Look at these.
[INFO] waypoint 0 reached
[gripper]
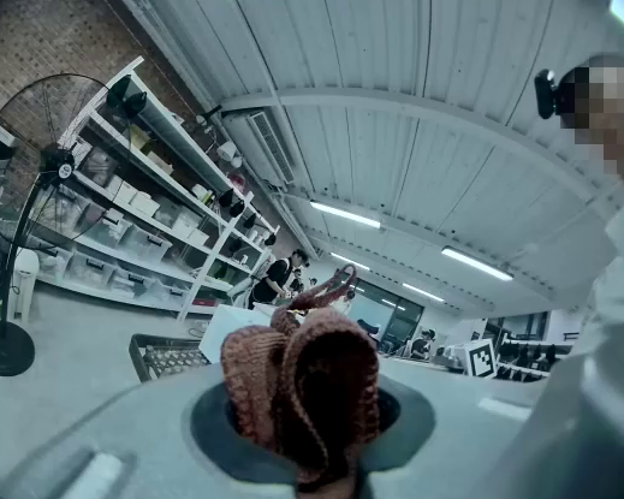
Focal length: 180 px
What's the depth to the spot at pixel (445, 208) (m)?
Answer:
2.16 m
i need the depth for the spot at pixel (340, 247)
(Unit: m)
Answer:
5.21 m
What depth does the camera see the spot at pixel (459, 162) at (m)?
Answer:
1.50 m
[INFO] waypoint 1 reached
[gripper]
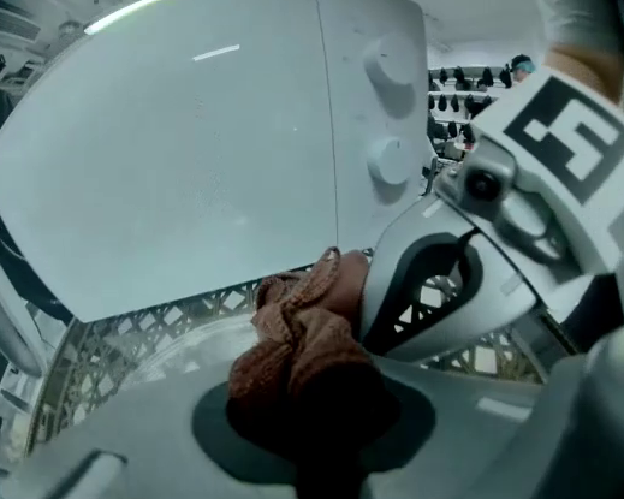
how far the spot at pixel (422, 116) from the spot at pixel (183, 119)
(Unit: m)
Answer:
0.20 m
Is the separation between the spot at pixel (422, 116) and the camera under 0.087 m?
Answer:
no
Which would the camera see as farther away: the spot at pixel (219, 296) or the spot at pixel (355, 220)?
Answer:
the spot at pixel (219, 296)
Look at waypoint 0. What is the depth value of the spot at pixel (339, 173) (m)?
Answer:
2.69 m
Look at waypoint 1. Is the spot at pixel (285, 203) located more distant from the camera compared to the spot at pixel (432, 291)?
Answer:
no
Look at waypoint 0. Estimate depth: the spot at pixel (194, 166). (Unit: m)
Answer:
2.06 m
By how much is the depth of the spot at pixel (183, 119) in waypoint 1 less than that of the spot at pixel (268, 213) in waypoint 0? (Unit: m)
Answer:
3.87 m
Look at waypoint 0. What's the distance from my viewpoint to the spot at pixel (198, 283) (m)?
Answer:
2.19 m
